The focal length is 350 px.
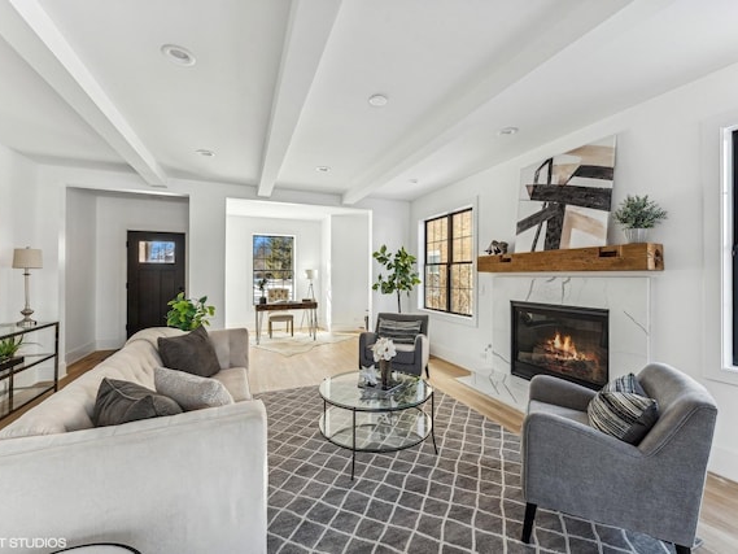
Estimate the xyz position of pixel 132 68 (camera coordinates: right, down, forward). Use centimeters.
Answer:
(-158, -140, 237)

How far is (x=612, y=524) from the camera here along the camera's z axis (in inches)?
61.3

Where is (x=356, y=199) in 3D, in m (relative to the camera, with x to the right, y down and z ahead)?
(-0.20, -1.21, 5.44)

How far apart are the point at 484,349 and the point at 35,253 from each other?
17.8ft

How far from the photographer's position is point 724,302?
229 centimetres

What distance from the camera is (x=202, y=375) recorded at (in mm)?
2858

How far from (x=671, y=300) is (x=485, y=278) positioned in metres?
2.12

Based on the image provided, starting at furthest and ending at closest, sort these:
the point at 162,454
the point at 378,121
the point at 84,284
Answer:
the point at 84,284
the point at 378,121
the point at 162,454

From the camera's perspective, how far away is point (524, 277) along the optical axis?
384 cm

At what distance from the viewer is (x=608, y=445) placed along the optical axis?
1.57 m

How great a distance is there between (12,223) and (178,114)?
2.75m

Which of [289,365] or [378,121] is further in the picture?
[289,365]

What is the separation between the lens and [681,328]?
2517mm

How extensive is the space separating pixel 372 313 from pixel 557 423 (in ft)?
15.1

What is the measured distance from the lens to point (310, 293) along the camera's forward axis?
28.7 feet

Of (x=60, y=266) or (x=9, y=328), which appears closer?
(x=9, y=328)

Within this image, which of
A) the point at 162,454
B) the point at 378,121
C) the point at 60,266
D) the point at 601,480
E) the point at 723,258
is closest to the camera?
the point at 162,454

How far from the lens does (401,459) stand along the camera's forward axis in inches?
97.5

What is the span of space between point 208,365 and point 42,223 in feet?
11.3

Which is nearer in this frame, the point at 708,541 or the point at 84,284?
the point at 708,541

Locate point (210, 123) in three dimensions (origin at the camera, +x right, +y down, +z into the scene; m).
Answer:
(-1.45, -1.41, 3.25)

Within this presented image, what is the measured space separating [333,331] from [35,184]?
210 inches

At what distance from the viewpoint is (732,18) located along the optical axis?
71.4 inches
